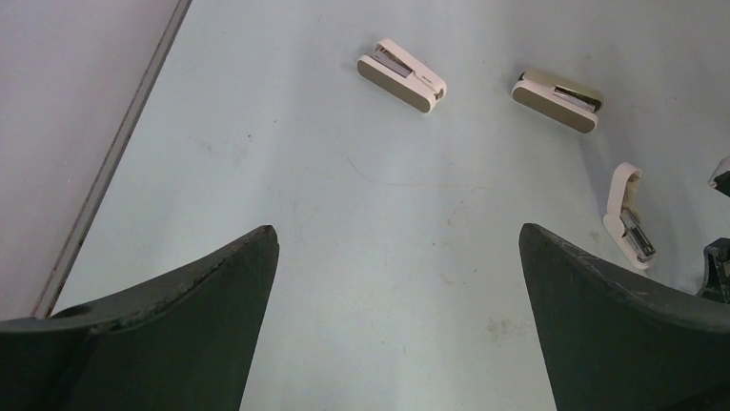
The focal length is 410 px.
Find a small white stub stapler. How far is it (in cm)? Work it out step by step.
Location: (389, 67)
Opposite edges: (371, 54), (439, 100)
Apparent size = sqrt((439 - 371)**2 + (100 - 54)**2) = 82 px
Real size ~ 9.8 cm
Distance = focal length * real size / apparent size = 410 * 9.8 / 82 = 49.0 cm
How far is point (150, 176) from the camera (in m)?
0.41
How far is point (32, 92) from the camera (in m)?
0.36
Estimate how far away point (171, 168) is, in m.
0.42
